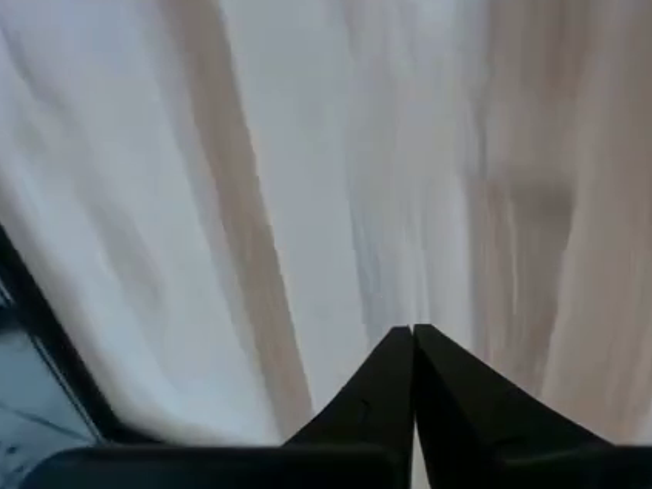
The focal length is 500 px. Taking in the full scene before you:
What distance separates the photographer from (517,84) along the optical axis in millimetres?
156

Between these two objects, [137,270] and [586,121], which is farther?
[137,270]

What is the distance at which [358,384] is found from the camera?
0.247 ft

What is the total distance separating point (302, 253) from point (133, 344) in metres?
0.20

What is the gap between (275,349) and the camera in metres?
0.30

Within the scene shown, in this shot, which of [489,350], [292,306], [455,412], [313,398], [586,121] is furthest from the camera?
[313,398]

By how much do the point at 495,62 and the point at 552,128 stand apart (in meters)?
0.03

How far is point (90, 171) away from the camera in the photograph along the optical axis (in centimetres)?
28.1

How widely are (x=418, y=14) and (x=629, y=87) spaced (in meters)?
0.07

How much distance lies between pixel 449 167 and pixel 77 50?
176mm

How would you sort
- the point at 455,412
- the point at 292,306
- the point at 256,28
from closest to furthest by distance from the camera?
the point at 455,412 < the point at 256,28 < the point at 292,306

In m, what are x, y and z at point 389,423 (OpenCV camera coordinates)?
(0.008, 0.023, 0.062)

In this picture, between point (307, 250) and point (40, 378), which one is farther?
point (40, 378)

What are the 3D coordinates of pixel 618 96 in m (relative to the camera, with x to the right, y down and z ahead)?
(0.088, -0.045, 0.145)

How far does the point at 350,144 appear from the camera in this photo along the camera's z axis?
19.7 cm

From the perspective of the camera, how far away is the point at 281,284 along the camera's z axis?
26.2cm

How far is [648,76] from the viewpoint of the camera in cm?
13.8

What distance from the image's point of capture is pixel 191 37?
20.4 cm

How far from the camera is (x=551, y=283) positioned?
0.620 feet

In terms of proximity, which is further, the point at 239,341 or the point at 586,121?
the point at 239,341

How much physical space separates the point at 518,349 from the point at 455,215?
7.1 centimetres

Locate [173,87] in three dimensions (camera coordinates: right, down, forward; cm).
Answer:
(-6.5, -6.8, 22.2)

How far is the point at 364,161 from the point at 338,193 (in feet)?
0.07
